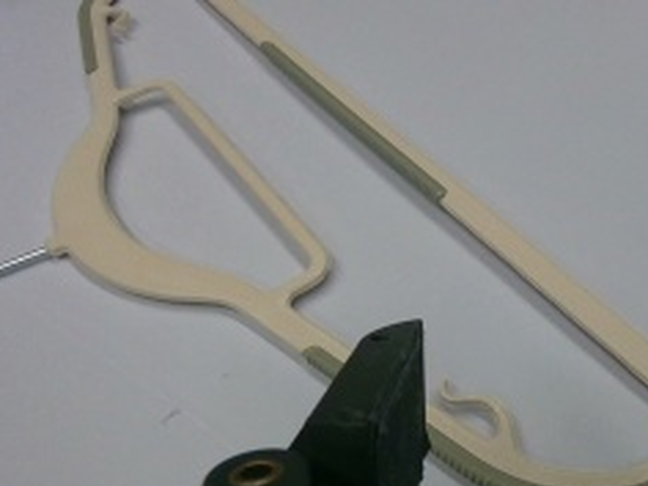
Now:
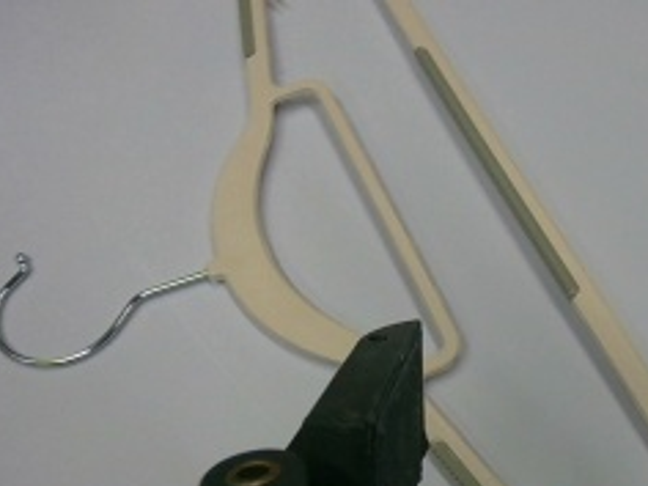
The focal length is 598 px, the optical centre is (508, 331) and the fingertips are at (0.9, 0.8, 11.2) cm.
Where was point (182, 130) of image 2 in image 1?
[21, 139]
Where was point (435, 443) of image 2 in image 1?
[308, 349]
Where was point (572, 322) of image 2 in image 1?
[439, 220]
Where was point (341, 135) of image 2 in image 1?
[190, 118]
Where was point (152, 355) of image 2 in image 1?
out of view
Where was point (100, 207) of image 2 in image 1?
out of view
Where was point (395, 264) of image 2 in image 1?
[256, 212]
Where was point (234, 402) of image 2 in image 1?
[82, 358]
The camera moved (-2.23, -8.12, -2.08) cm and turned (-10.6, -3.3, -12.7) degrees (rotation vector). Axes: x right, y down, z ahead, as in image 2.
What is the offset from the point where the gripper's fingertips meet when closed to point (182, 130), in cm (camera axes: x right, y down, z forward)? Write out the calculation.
Match in image 1: (21, 139)
Lens distortion: small
With the camera's turn undone = (21, 139) rotated by (10.6, 3.3, 12.7) degrees = (101, -88)
Disparity in y = -88 − 130 = -218 px
Pixels from centre = -88 − 331 = -419 px
Depth = (focal length × move down − pixels from centre × move ahead) ÷ disparity = (598 × (-8.12) − (-419) × (-2.08)) ÷ (-218) = (-4855.76 − 871.52) ÷ (-218) = -5727.28 ÷ (-218) = 26.3 cm
Right of the camera ≈ -14.5 cm
Down from the camera ≈ -8.9 cm
Offset = (right, down, depth) − fingertips = (-14.5, -8.9, 26.3) − (0.9, 0.8, 11.2) = (-15.4, -9.7, 15.1) cm
Between the fingers? no
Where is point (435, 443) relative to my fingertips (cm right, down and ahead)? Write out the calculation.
Match in image 1: (308, 349)
Lens distortion: small
With the camera's turn undone = (308, 349) rotated by (10.6, 3.3, 12.7) degrees = (355, 198)
Disparity in y = 198 − 443 = -245 px
Pixels from centre = 198 − 331 = -133 px
Depth = (focal length × move down − pixels from centre × move ahead) ÷ disparity = (598 × (-8.12) − (-133) × (-2.08)) ÷ (-245) = (-4855.76 − 276.64) ÷ (-245) = -5132.4 ÷ (-245) = 20.9 cm
Right of the camera = (x − centre x) × depth ÷ focal length = (435 − 508) × 20.9 ÷ 598 = -2.6 cm
Down from the camera = (y − centre y) × depth ÷ focal length = (443 − 331) × 20.9 ÷ 598 = 3.9 cm
Offset = (right, down, depth) − fingertips = (-2.6, 3.9, 20.9) − (0.9, 0.8, 11.2) = (-3.5, 3.1, 9.7) cm
Between the fingers? no
